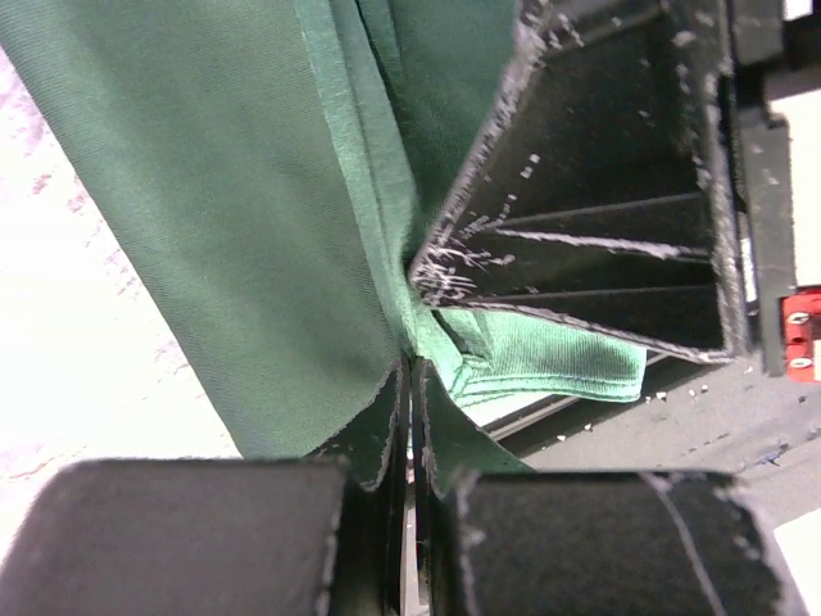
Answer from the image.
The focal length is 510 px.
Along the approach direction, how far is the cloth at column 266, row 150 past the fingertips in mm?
Something like 38 millimetres.
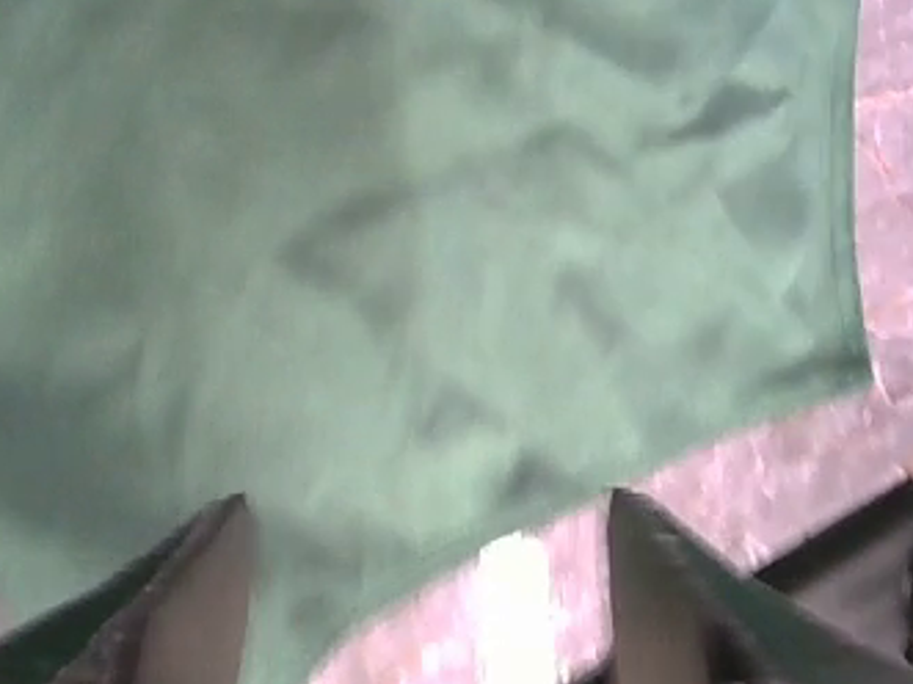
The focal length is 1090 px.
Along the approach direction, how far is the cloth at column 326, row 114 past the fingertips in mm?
Something like 97 millimetres.
